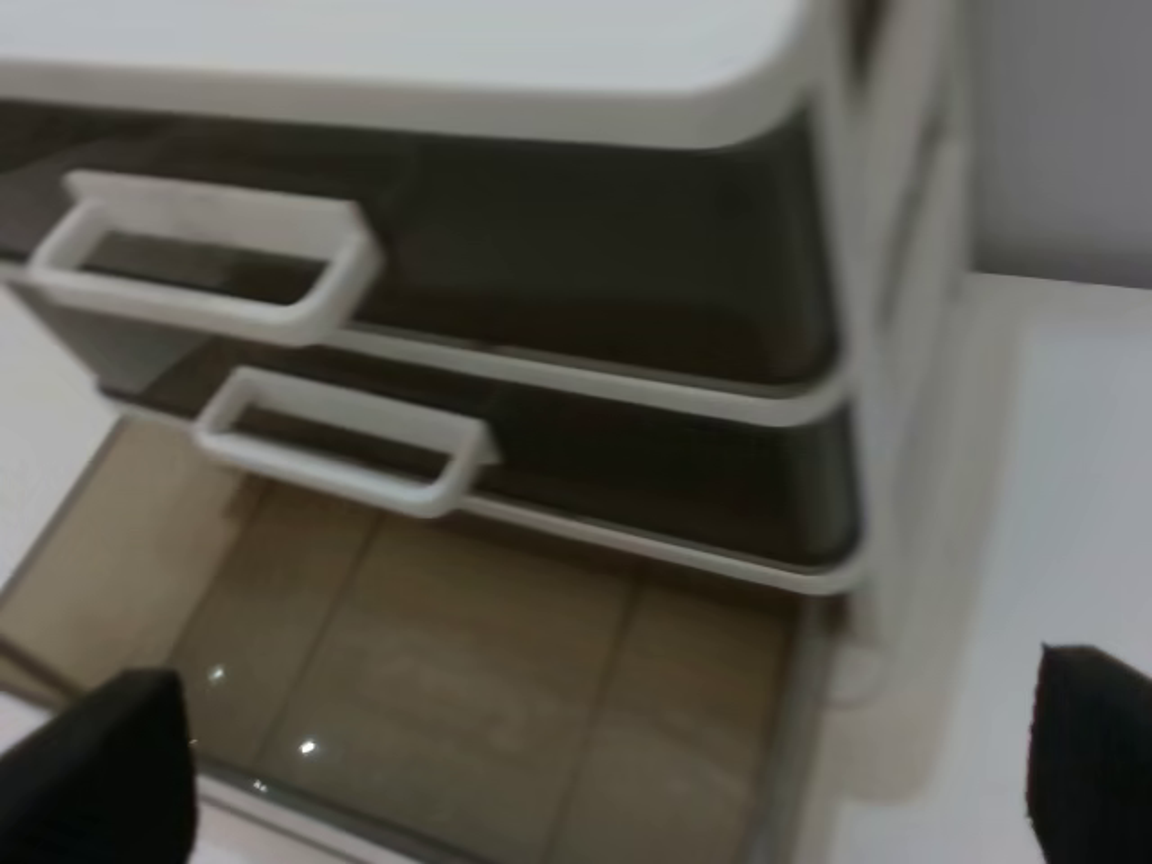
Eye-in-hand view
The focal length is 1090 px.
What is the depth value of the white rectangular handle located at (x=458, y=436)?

14.9 inches.

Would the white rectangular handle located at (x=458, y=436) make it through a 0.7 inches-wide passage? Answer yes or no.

No.

